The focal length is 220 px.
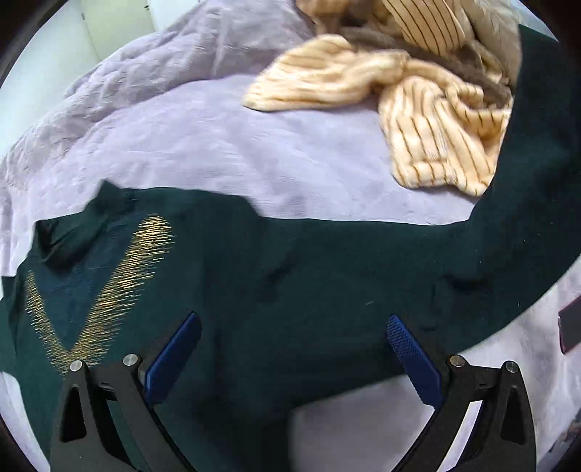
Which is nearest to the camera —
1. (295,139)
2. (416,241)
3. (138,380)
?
(138,380)

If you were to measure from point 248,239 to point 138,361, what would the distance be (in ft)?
0.344

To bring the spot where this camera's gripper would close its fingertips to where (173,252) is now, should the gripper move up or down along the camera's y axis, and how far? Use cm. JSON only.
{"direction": "up", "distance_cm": 3.1}

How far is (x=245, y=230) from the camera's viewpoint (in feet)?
0.505

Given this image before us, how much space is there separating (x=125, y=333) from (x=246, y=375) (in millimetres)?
102

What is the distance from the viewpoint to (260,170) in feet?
0.677

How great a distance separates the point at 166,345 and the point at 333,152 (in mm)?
224

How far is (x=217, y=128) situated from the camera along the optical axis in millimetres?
236

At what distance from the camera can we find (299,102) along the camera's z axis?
252mm

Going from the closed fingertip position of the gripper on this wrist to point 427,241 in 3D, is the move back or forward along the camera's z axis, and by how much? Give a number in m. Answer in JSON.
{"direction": "forward", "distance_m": 0.031}

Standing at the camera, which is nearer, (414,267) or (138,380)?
(138,380)

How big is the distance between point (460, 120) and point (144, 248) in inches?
15.71

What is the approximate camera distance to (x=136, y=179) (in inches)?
7.82

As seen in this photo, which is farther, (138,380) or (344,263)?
(344,263)

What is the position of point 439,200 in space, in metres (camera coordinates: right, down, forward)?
(0.154, -0.048, 0.193)

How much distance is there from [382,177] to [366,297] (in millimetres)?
130

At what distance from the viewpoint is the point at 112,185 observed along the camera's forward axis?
165mm

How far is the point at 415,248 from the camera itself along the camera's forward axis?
0.518 feet

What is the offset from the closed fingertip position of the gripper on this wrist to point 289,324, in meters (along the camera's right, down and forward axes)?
(-0.001, 0.013, 0.003)

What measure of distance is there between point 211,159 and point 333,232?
5.78 inches

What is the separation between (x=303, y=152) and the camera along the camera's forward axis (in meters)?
0.220

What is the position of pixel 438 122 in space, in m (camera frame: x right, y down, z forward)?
(0.183, -0.154, 0.203)

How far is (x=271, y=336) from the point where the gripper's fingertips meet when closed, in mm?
24

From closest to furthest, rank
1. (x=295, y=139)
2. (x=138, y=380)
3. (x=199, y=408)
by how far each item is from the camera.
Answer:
(x=138, y=380) < (x=199, y=408) < (x=295, y=139)

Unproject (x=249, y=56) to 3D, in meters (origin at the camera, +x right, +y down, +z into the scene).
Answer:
(-0.074, -0.344, 0.293)

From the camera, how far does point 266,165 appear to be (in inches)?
8.25

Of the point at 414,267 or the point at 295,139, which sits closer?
the point at 414,267
